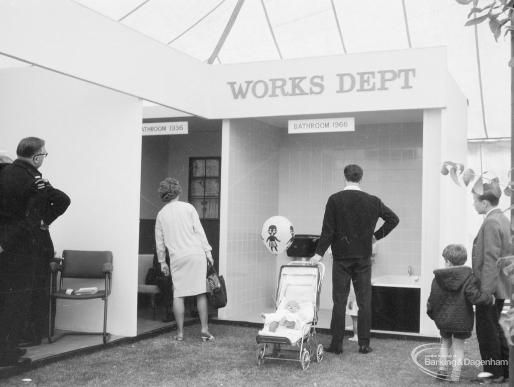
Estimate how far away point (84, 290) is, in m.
5.938
